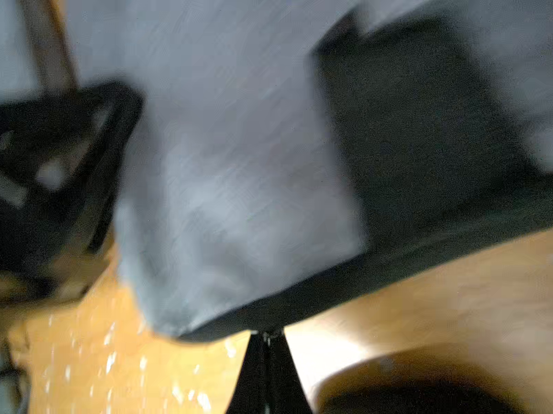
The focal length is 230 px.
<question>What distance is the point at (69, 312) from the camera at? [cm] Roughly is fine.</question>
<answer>Roughly 21 cm.</answer>
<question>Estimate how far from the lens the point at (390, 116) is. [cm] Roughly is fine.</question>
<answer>9 cm, roughly.</answer>
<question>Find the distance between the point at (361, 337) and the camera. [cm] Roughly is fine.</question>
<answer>About 11 cm from the camera.</answer>
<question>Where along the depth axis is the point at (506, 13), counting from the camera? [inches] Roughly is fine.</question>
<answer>Its depth is about 3 in.</answer>
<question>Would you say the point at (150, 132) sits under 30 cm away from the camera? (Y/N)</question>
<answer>Y.</answer>
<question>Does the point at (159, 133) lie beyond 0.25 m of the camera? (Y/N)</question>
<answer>N.</answer>
